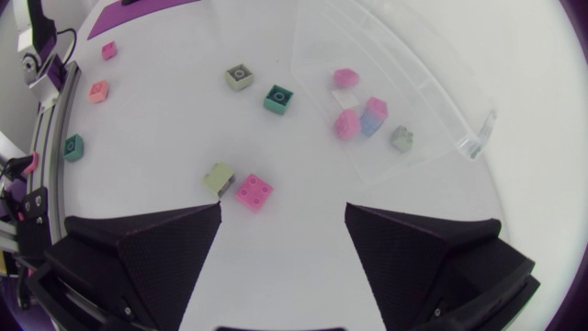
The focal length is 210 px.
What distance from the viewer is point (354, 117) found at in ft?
0.799

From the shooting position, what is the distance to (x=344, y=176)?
10.81 inches

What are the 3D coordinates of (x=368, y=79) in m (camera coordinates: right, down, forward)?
(0.083, -0.076, 0.189)

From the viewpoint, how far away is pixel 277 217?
23.4 cm

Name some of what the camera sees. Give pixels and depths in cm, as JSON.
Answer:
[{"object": "lime brick", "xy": [219, 177], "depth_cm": 20.9}, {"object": "red brick", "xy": [253, 191], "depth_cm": 22.3}]

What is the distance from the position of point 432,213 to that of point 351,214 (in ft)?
0.954

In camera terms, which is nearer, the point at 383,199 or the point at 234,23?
the point at 383,199

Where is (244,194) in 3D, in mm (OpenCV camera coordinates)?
(-44, 42, 218)

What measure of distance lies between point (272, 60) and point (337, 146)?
0.623 ft

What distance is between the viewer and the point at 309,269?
0.215 m

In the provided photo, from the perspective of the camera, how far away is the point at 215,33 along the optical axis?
13.87 inches

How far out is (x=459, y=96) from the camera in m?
0.424

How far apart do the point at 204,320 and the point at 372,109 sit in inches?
11.75

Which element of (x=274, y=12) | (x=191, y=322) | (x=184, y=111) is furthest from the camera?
(x=274, y=12)

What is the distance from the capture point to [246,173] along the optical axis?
0.249 m

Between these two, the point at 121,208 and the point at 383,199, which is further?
the point at 383,199

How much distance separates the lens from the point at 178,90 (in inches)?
11.01

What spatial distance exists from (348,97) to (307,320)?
270 millimetres
